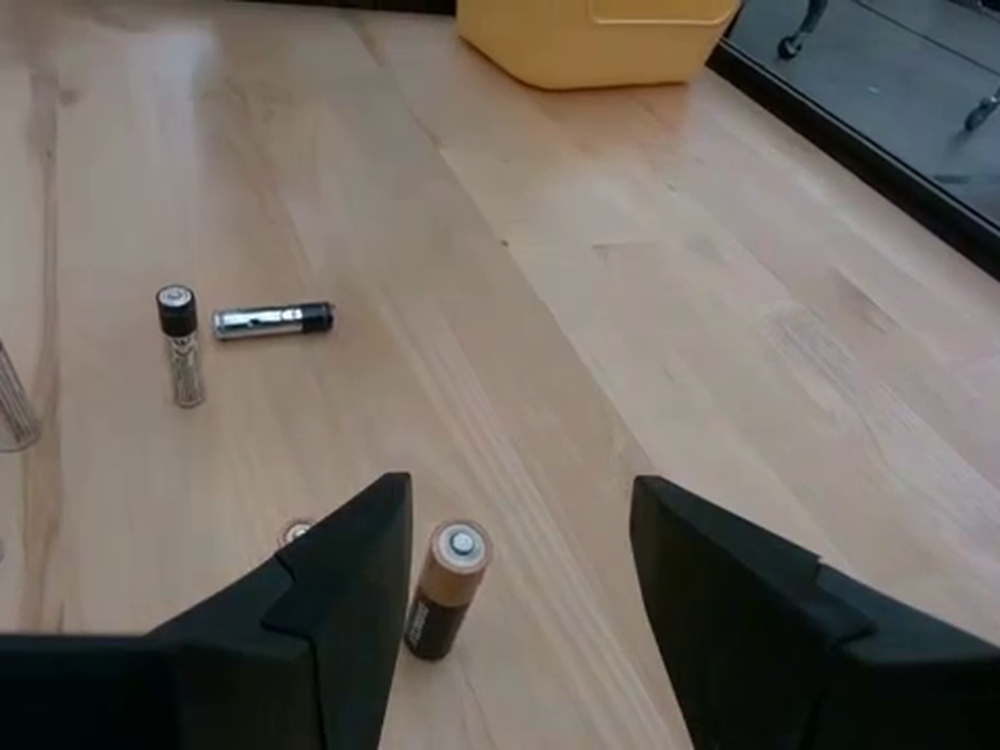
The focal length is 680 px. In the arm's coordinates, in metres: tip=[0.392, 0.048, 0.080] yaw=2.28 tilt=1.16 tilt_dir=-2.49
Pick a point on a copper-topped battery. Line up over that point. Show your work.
Copper-topped battery: pixel (446, 588)
Going straight down, the gripper lands at: (458, 705)
Offset right in the picture ≈ -0.007 m
Offset up in the picture ≈ 0.010 m
Picture right, in the arm's axes = (cos(yaw), sin(yaw)) = (cos(2.28), sin(2.28)) = (-0.651, 0.759)
Picture up, in the arm's axes = (-sin(yaw), cos(yaw)) = (-0.759, -0.651)
Move = offset right × picture right + offset up × picture up = -0.007 × (-0.651, 0.759) + 0.010 × (-0.759, -0.651) = (-0.003, -0.012) m
Goal = tip + move = (0.392, 0.048) + (-0.003, -0.012) = (0.389, 0.036) m
Length of the move = √((-0.003)² + (-0.012)²) = 0.012 m
Lined up before moving (within 0.02 m)? 0.012 < 0.02, so yes
